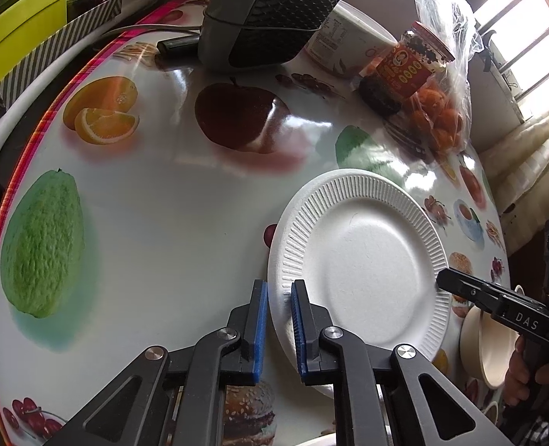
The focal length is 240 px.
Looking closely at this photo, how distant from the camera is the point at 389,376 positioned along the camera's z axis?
5.9 centimetres

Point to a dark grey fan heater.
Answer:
[274, 10]

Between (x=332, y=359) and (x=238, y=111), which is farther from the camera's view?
(x=238, y=111)

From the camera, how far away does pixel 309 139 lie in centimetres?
18.9

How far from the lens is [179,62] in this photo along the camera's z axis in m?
0.169

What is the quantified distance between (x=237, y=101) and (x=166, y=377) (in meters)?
0.190

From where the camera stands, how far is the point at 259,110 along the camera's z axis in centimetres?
18.1

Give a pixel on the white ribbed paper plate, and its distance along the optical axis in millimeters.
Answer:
(359,265), 158 millimeters

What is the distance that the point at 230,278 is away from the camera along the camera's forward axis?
12.8cm

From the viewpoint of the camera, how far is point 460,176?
32.5 cm

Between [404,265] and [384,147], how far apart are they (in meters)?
0.134

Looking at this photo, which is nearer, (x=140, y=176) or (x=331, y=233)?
(x=140, y=176)

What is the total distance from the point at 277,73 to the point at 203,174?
0.491 ft

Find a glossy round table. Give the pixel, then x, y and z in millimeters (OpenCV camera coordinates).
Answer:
(186, 207), at (-52, -9, 132)

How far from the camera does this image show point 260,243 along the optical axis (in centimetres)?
14.2

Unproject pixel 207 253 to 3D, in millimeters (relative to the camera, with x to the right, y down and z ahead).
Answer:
(-37, 17, 128)

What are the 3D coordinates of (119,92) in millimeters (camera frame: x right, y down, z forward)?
(-122, -103, 137)

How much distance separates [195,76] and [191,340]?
0.654 feet

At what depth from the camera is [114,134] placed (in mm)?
127

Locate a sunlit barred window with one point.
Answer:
[525,38]

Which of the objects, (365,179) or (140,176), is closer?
(140,176)
